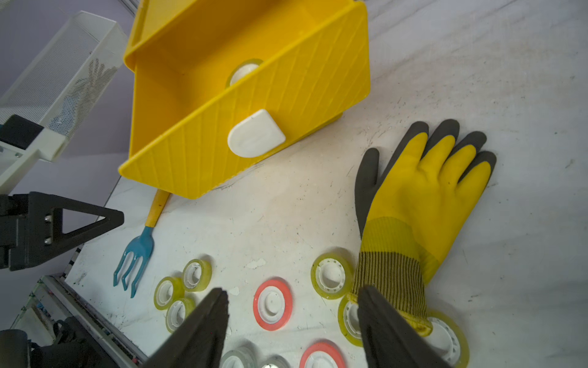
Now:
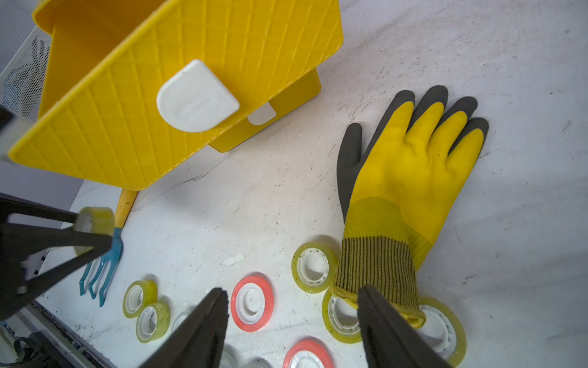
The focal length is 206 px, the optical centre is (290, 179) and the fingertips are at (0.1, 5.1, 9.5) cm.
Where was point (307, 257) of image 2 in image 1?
[325, 266]
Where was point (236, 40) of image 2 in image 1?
[290, 94]
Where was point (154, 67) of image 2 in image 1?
[230, 112]
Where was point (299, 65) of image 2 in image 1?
[334, 109]
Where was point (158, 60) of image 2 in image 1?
[234, 108]
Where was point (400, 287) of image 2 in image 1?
[410, 298]
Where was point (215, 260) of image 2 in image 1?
[239, 263]
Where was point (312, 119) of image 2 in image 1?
[333, 141]
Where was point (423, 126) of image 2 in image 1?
[435, 156]
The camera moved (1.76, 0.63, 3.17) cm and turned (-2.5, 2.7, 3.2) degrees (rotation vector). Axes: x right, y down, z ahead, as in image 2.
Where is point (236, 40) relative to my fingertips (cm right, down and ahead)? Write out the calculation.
Match in image 1: (290, 94)
Lens distortion: small
With the camera's turn undone = (290, 94) rotated by (2.5, -2.7, -3.2) degrees = (275, 84)
Parallax in y = 84 - 40 = 44 px
Pixels from centre = 84 - 179 = -95 px
Depth = (focal length * move down - pixels from centre * move ahead) / parallax = (206 * 0.63 - (-95) * 3.17) / 44 = (129.78 - (-301.15)) / 44 = 430.93 / 44 = 9.8 cm
Right of the camera ~ -2.5 cm
Down from the camera ~ -6.1 cm
From the fingertips = (right, down, depth) - fingertips = (-2.5, -6.1, 9.8) - (0.1, 5.1, 9.5) = (-2.6, -11.2, 0.3) cm
Between the fingers? no
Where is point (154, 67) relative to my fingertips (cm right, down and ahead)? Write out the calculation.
Match in image 1: (230, 112)
Lens distortion: small
With the camera's turn undone = (230, 112) rotated by (2.5, -2.7, -3.2) degrees = (214, 105)
Parallax in x = 214 - 154 = 60 px
Pixels from centre = 214 - 290 = -76 px
Depth = (focal length * move right - pixels from centre * move ahead) / parallax = (206 * 1.76 - (-76) * 3.17) / 60 = (362.56 - (-240.92)) / 60 = 603.48 / 60 = 10.1 cm
Right of the camera ~ -6.7 cm
Down from the camera ~ -5.1 cm
From the fingertips = (right, down, depth) - fingertips = (-6.7, -5.1, 10.1) - (0.1, 5.1, 9.5) = (-6.8, -10.2, 0.6) cm
Between the fingers? no
